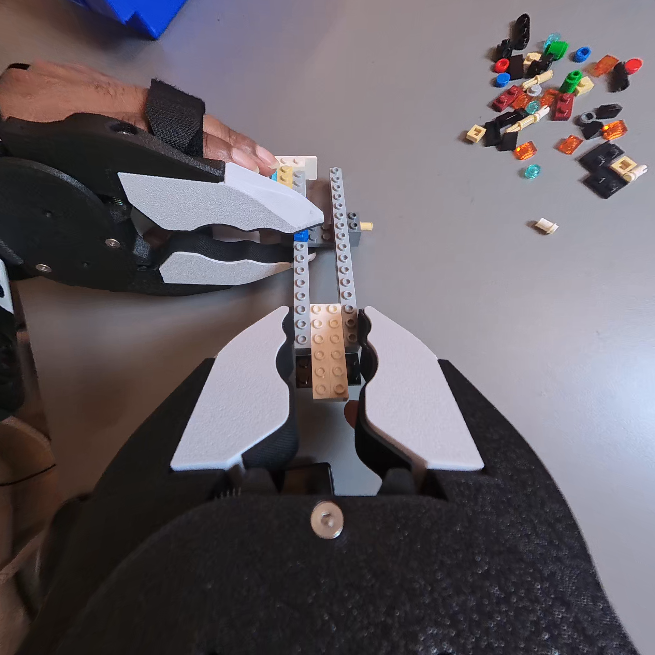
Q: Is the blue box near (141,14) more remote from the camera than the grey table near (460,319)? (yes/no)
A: Yes
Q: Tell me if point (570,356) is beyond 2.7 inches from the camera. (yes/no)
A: Yes
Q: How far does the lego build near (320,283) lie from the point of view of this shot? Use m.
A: About 0.187 meters
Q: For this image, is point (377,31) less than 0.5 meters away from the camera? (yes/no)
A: Yes
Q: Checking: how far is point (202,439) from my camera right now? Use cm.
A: About 6.7 centimeters
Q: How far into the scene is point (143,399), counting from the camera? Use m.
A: About 0.204 meters
